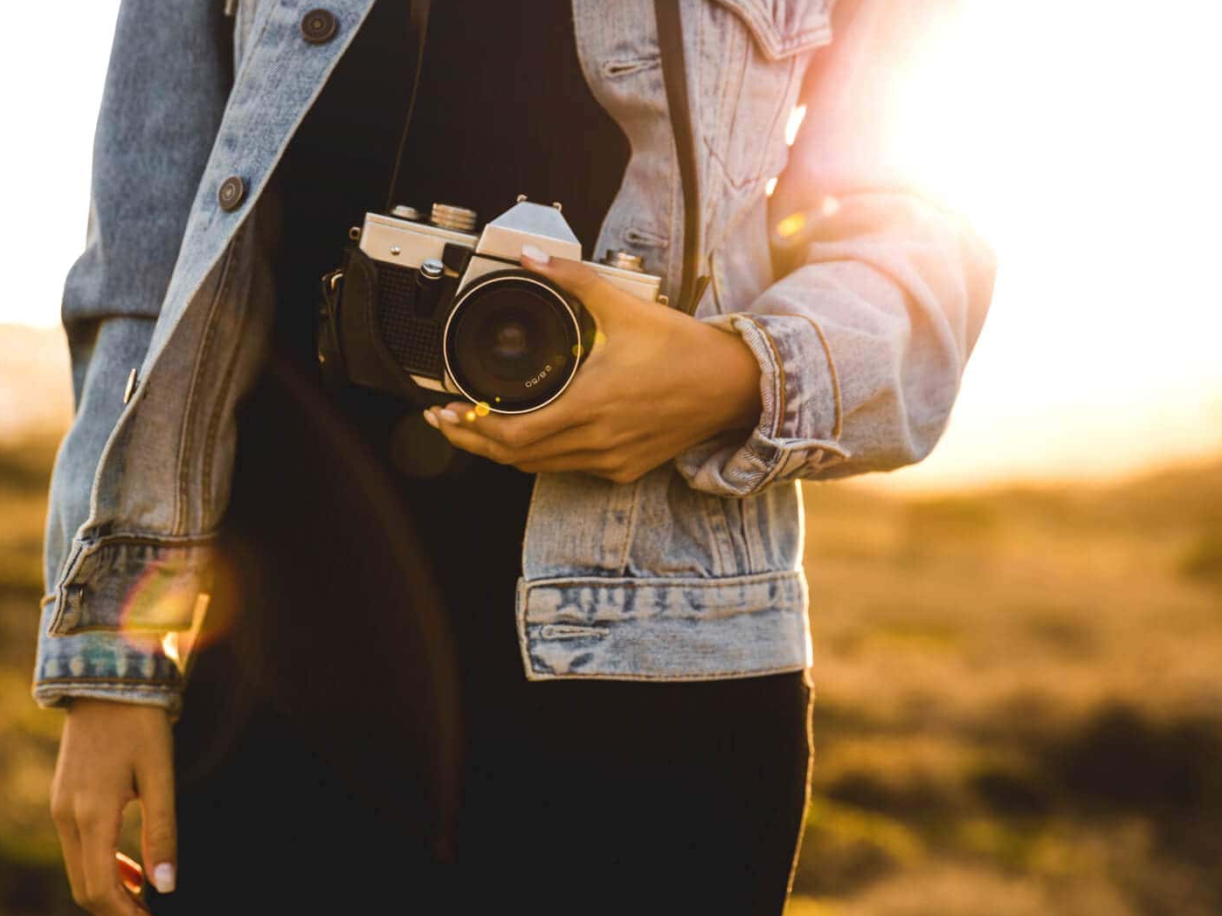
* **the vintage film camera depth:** 63.2 cm
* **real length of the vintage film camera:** 13.5 cm
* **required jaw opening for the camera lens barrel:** 5.7 cm
